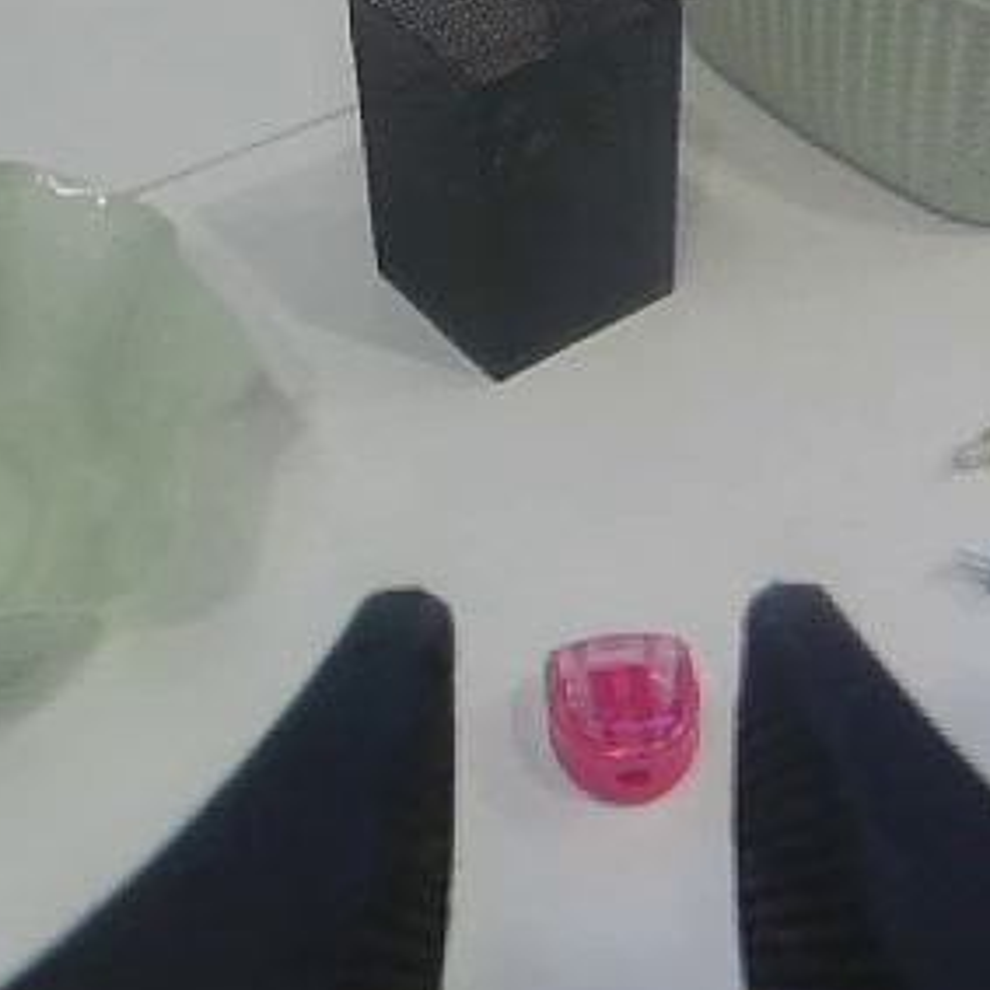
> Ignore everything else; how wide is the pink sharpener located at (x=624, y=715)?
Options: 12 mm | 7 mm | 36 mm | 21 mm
36 mm
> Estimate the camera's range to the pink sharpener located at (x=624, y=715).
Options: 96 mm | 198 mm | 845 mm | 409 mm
409 mm
